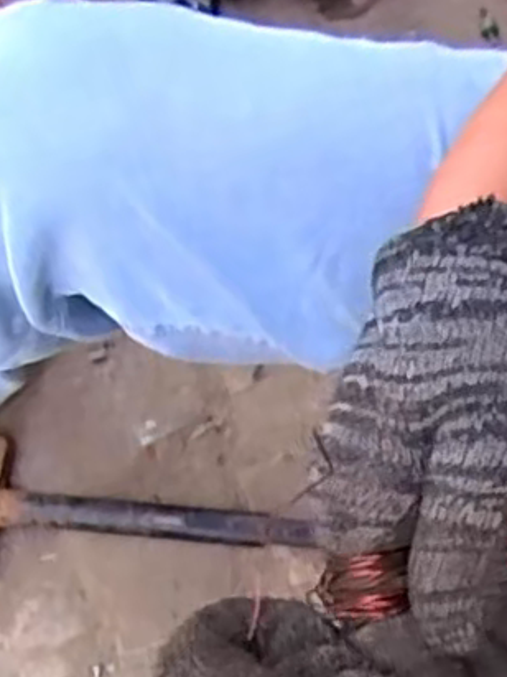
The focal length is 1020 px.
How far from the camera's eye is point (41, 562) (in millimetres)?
745

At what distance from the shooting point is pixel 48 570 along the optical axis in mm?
743

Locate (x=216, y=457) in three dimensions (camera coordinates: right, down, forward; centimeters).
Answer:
(-2.8, 9.0, 77.4)

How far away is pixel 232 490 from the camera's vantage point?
756 millimetres

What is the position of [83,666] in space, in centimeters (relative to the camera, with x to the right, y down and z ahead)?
(-11.9, 23.0, 71.6)

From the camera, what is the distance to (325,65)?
0.408m

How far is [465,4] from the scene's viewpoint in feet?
3.034

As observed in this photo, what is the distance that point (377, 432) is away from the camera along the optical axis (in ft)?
0.891

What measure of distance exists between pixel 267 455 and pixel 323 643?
49.9 centimetres

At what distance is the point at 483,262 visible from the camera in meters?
0.280

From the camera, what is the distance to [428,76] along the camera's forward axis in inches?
16.32

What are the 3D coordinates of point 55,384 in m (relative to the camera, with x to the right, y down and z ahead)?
(-0.155, 0.036, 0.806)

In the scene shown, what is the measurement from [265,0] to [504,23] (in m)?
0.217

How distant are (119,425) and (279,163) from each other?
44.0 centimetres

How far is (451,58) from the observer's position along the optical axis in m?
0.429
